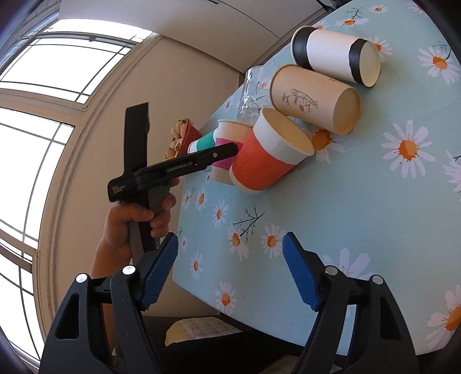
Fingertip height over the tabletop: 8.6 cm
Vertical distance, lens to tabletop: 16.0 cm
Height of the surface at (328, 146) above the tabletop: 0.0 cm
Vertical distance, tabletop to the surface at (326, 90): 5.2 cm
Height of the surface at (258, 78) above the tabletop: 6.4 cm
